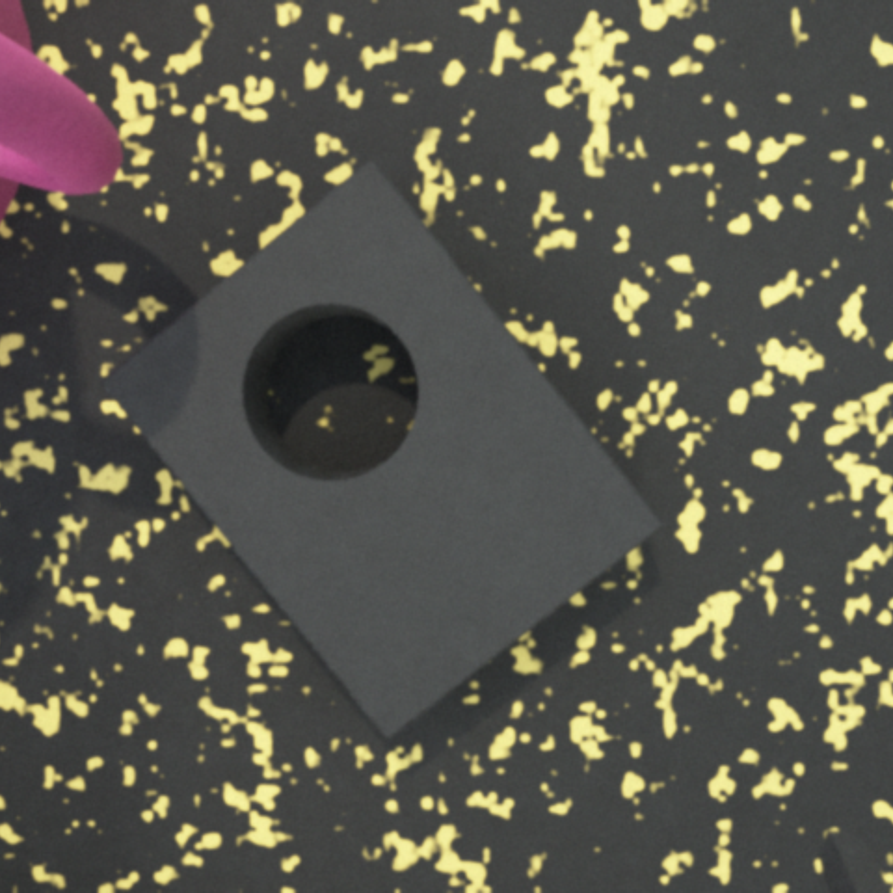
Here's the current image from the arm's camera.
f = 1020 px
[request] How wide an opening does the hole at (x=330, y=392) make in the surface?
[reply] roughly 26 millimetres
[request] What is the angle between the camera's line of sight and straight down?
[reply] roughly 3°
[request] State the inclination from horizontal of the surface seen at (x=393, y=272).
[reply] roughly 0°
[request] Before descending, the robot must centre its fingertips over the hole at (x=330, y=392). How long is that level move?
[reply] roughly 48 millimetres
